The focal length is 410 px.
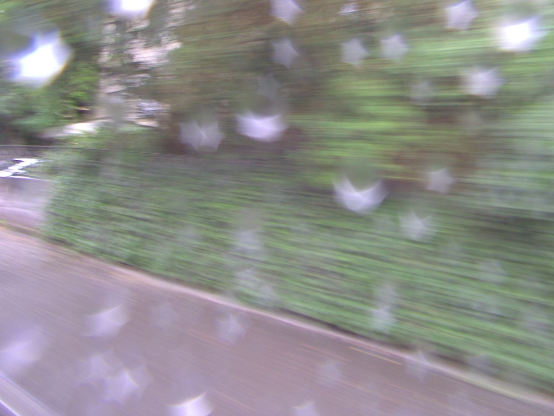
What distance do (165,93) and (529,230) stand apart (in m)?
3.60

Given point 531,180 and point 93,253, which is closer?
point 531,180

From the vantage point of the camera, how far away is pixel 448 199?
397 centimetres

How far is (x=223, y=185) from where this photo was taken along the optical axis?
5593 mm

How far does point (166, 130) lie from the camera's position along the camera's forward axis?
684 cm

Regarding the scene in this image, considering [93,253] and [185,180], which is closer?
[185,180]

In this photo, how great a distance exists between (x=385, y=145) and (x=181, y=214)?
3.05m

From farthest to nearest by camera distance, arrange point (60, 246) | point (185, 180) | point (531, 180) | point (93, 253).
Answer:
point (60, 246)
point (93, 253)
point (185, 180)
point (531, 180)

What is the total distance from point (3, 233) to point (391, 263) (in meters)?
8.02

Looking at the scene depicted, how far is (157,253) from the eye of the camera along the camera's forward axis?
5.99 meters

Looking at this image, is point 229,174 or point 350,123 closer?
point 350,123

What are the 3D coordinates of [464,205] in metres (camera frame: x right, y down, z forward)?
(1.79, -0.02, 3.72)

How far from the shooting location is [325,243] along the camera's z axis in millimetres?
4462

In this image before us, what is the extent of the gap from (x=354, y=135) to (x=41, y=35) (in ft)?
10.7

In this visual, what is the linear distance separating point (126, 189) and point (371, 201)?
13.0 feet

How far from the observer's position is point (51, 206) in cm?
778

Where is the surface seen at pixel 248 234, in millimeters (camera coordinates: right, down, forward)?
(-339, 308, 5006)

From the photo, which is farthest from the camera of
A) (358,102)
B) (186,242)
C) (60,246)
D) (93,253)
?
(60,246)

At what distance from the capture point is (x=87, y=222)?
6.85 meters

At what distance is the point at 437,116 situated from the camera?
17.3 feet

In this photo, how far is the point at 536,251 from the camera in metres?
3.28

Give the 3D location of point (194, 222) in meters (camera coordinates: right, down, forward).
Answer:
(-1.07, 0.18, 5.48)

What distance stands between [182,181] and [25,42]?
2.36 meters
